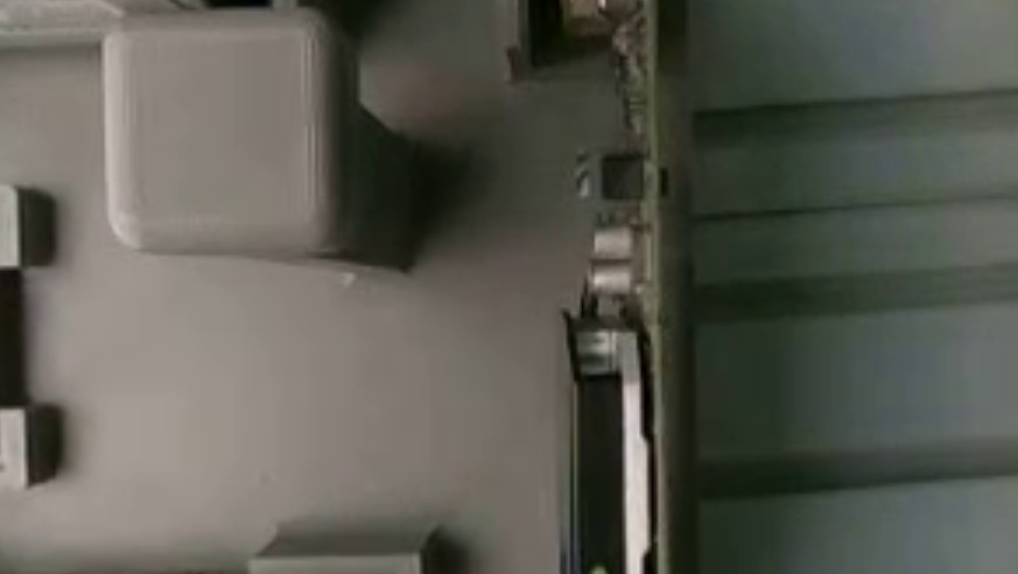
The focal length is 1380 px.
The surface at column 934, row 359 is 0.0 cm above the table.
